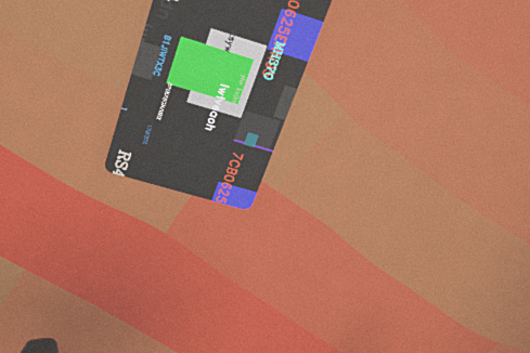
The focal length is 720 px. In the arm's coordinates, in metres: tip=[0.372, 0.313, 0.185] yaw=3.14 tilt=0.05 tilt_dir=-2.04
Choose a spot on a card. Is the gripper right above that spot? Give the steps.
Card: at (215, 74)
Spot straight below the gripper: (282, 119)
Error right in the image ~ -0.022 m
Error up in the image ~ 0.017 m
Image right, in the arm's axes = (cos(yaw), sin(yaw)) = (cos(3.14), sin(3.14)) = (-1.000, 0.002)
Image up, in the arm's axes = (-sin(yaw), cos(yaw)) = (-0.002, -1.000)
Move = error right * image right + error up * image up = -0.022 * (-1.000, 0.002) + 0.017 * (-0.002, -1.000) = (0.022, -0.017) m
Target = tip + move = (0.372, 0.313) + (0.022, -0.017) = (0.394, 0.296) m
Length of the move = sqrt(0.022**2 + (-0.017)**2) = 0.028 m
Lined up (within 0.02 m)? 0.028 >= 0.02, so no
